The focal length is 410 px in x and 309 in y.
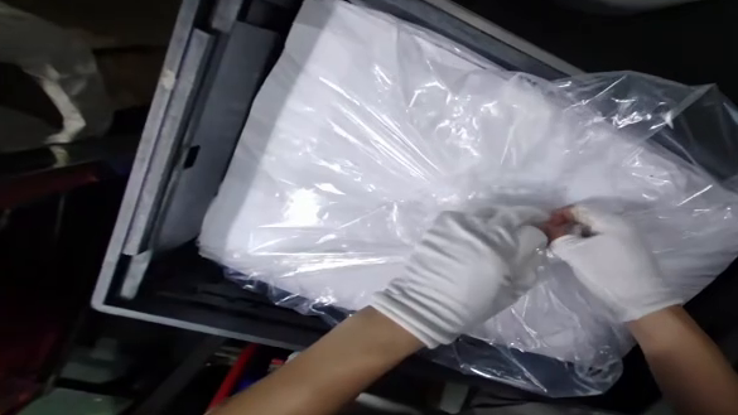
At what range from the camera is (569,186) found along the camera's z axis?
1.113 ft

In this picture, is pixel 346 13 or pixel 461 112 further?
pixel 346 13

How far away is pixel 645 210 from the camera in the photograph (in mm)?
327

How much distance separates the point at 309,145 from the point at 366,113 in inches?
2.28

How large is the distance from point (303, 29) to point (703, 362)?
0.41 m

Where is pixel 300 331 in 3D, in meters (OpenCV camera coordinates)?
(-0.057, 0.149, 0.410)

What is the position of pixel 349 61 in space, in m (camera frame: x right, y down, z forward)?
(-0.009, -0.137, 0.329)

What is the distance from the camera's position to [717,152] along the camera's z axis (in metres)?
0.23

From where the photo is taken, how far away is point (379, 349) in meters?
0.27

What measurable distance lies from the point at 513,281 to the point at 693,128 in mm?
192

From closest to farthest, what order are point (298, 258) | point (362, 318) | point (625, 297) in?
point (625, 297)
point (362, 318)
point (298, 258)

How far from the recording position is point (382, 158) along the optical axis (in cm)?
34.7

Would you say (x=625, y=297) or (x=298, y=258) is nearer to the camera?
(x=625, y=297)

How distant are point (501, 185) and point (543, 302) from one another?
0.14 metres

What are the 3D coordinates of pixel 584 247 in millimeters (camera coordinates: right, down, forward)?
(160, 40, 283)

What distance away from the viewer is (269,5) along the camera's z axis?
310mm

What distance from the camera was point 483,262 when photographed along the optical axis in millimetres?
268

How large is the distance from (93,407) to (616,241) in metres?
2.19

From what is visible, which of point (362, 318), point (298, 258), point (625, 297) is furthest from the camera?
point (298, 258)

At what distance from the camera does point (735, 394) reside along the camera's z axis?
19.7cm

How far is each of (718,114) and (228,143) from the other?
1.199ft

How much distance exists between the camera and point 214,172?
0.39 meters
